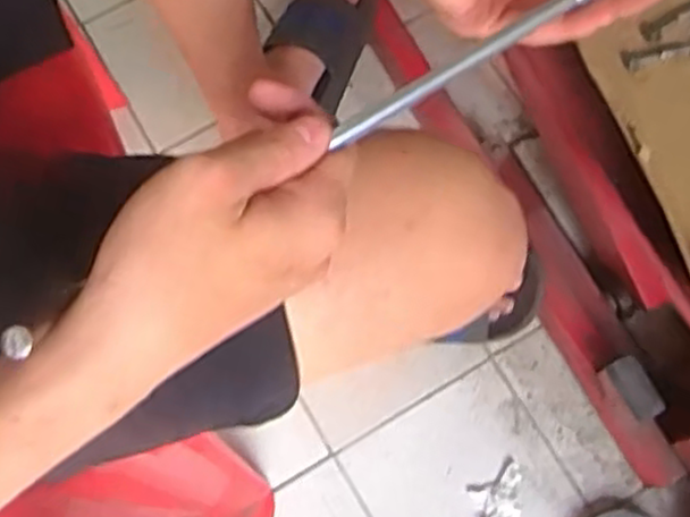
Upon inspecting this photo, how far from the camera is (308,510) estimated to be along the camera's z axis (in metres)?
0.851

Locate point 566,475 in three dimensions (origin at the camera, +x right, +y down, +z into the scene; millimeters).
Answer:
(225, 220, 838)

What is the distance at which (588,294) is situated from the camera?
0.838m

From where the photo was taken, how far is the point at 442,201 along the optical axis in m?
0.398

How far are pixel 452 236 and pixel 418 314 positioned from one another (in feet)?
0.135

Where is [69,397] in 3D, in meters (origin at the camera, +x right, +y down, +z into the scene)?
(-0.084, 0.043, 0.261)

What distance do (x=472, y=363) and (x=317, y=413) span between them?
0.171 meters

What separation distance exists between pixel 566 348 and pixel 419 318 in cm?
46.2

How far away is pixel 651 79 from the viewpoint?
1.514ft

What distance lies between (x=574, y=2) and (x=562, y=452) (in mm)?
609

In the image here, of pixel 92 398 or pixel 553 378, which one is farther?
pixel 553 378

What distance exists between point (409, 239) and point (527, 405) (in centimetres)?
52.6

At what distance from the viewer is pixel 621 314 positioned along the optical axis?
0.837 metres

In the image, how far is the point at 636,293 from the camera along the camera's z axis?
803 millimetres

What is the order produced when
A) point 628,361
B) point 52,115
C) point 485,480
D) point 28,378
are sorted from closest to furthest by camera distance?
point 28,378 → point 52,115 → point 628,361 → point 485,480

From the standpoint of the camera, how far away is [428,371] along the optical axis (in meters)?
0.867

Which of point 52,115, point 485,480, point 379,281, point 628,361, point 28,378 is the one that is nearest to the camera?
point 28,378

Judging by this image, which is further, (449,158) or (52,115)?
(52,115)

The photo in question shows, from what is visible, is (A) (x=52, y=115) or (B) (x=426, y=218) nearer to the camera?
(B) (x=426, y=218)

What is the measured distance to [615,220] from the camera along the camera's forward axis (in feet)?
2.592

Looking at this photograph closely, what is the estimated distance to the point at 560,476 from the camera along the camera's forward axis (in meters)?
0.837

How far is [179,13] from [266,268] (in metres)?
0.513

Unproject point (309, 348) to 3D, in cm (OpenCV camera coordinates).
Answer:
(-1.7, 4.2, 39.5)
